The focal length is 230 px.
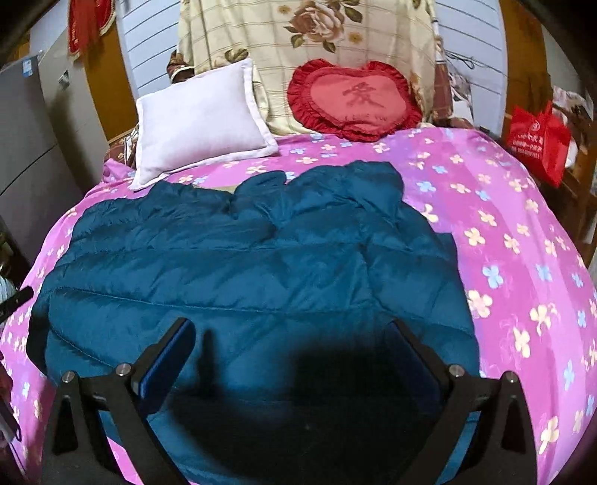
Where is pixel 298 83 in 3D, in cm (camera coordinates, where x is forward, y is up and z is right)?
(61.5, 58.2, 3.5)

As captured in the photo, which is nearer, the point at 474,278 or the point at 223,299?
the point at 223,299

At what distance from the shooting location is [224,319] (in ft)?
0.427

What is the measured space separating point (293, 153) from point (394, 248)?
482 mm

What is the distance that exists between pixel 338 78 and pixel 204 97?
1.427 feet

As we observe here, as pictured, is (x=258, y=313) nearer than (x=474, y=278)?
Yes

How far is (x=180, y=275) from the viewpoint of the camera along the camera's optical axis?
14.9 cm

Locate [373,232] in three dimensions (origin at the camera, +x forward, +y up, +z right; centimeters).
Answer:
(17.1, 1.7, 6.7)

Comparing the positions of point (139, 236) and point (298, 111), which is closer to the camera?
point (139, 236)

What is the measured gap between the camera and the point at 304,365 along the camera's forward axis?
0.354 ft

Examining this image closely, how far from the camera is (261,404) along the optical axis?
9.5 centimetres

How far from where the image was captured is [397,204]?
0.194m

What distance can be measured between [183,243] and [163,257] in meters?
0.022

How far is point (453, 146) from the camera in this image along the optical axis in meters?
0.456

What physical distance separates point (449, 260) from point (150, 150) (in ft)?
2.292

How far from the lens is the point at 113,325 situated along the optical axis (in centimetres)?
12.3

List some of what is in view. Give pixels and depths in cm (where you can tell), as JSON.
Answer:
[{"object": "red bag", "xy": [537, 142]}, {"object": "jacket", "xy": [254, 261], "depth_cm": 15.5}, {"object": "cream floral cloth", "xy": [310, 41]}]

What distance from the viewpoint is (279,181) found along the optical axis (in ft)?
1.032
